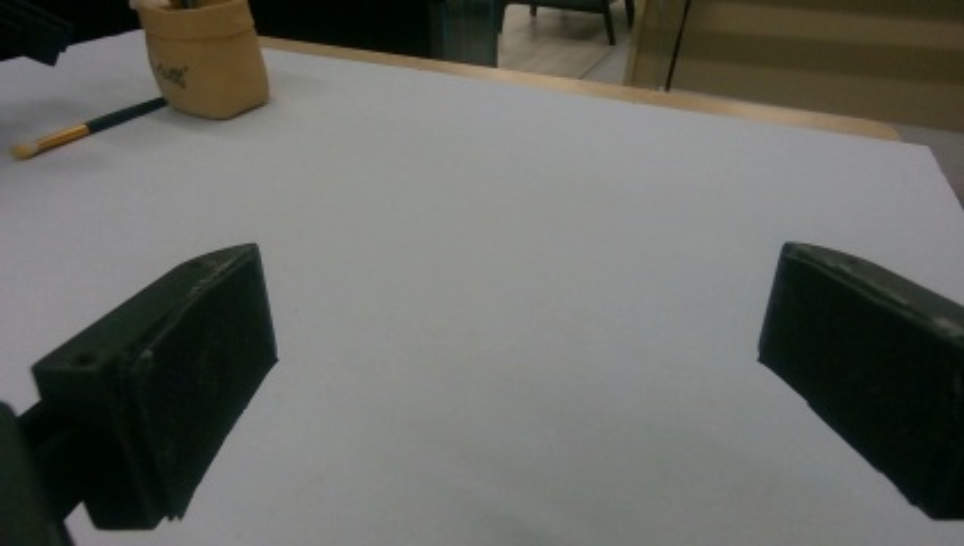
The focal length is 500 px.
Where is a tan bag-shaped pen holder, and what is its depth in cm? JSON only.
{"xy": [203, 39], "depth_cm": 34.3}
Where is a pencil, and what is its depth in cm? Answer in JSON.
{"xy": [26, 151], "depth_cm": 32.4}
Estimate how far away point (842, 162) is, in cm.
31.5
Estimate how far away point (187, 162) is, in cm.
32.2
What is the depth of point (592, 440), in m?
0.162
